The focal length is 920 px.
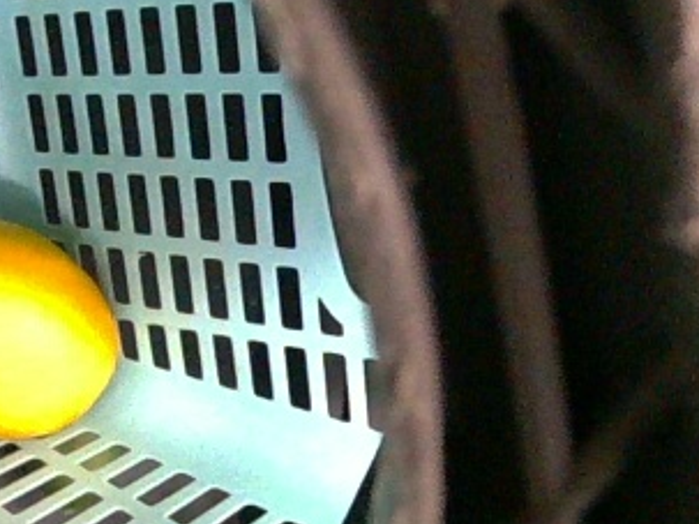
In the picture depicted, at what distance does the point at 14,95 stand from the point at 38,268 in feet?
0.229

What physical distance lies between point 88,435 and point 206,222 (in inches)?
3.44

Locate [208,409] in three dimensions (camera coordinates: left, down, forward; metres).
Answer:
(0.048, 0.050, 0.316)

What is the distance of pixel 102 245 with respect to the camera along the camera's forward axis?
325 mm

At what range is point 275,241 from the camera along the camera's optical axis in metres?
0.285

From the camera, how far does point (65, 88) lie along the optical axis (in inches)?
12.26

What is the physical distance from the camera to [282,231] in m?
0.282

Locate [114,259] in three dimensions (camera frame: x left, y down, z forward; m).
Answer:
(0.082, -0.001, 0.324)

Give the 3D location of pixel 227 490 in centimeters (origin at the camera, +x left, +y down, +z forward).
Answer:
(3.9, 7.3, 29.6)

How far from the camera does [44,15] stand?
0.306 m

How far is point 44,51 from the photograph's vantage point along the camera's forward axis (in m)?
0.311

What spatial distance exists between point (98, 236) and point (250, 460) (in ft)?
0.311

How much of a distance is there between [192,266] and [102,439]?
69 mm

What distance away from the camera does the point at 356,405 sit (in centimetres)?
28.5

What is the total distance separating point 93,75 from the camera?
30.3cm

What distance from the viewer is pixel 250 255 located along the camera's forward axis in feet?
0.958
